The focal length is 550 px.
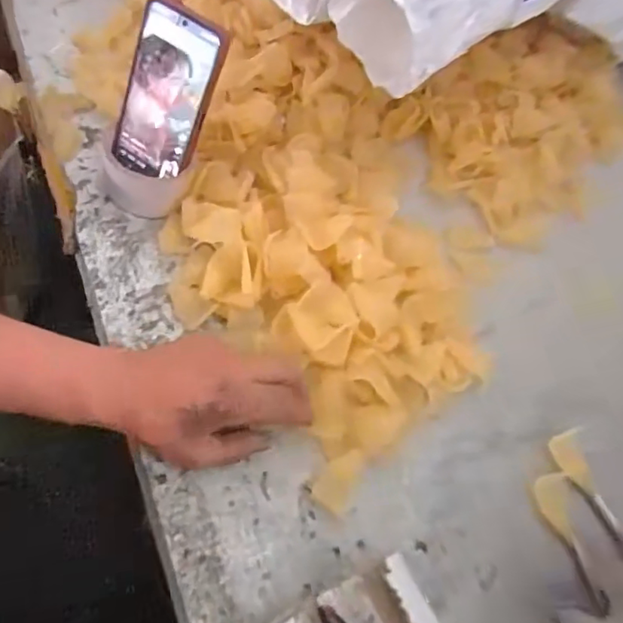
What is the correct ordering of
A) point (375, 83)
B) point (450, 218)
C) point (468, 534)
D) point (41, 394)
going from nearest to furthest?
point (41, 394), point (468, 534), point (375, 83), point (450, 218)

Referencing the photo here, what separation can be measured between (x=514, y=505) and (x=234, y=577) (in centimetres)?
20.3

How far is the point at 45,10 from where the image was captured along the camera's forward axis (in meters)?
0.560

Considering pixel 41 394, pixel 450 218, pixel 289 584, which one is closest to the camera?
pixel 41 394

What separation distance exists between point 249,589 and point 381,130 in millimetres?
440

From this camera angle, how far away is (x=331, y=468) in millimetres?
420

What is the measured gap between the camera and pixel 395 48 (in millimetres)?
528

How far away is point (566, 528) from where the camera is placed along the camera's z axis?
1.492 feet

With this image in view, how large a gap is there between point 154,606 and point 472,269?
1.317 feet

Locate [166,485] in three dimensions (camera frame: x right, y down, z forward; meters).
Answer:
(-0.100, 0.113, 0.387)

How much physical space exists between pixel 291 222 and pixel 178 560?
25.4 centimetres

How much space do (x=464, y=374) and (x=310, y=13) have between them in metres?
0.344

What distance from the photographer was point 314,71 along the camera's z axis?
53.4cm

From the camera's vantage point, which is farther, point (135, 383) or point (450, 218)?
point (450, 218)

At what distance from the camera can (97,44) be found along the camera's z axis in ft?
1.774

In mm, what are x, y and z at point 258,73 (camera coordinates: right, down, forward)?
(-51, -236, 516)

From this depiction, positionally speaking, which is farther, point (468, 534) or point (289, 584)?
point (468, 534)

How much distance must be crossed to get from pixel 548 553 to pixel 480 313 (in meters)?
0.174

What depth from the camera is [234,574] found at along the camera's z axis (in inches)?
14.89

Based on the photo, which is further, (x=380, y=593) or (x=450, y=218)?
(x=450, y=218)

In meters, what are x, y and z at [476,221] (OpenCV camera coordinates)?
(0.151, -0.092, 0.565)

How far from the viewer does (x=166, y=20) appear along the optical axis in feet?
1.231

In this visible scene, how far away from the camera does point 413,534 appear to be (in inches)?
16.80
